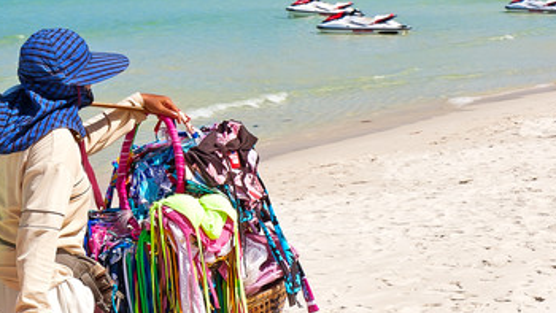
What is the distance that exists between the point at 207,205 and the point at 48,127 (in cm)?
80

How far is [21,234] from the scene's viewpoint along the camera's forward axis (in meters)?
3.07

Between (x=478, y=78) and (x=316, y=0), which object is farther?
(x=316, y=0)

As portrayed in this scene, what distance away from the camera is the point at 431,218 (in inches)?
323

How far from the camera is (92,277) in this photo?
131 inches

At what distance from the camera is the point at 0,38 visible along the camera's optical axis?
101 feet

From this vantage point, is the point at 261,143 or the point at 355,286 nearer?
the point at 355,286

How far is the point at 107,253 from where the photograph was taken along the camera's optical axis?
3712 mm

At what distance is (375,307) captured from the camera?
240 inches

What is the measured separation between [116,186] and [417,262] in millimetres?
3376

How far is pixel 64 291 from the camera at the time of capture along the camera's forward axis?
127 inches

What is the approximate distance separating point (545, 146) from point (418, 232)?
4056 millimetres

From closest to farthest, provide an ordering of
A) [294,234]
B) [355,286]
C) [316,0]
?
[355,286] → [294,234] → [316,0]

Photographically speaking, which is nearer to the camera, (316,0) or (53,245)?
(53,245)

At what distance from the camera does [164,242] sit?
362cm

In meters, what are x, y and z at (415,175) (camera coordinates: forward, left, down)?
(10.44, -1.33, 0.19)

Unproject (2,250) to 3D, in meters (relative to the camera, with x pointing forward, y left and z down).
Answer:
(3.26, 0.85, 0.29)

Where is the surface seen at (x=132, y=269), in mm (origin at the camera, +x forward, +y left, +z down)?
(3663, 502, 389)

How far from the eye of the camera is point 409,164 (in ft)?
36.7

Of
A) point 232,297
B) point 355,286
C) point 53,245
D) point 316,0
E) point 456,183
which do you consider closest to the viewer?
point 53,245

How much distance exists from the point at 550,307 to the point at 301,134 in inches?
369

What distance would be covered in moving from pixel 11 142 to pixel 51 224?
0.28 m

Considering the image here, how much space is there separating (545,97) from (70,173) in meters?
15.2
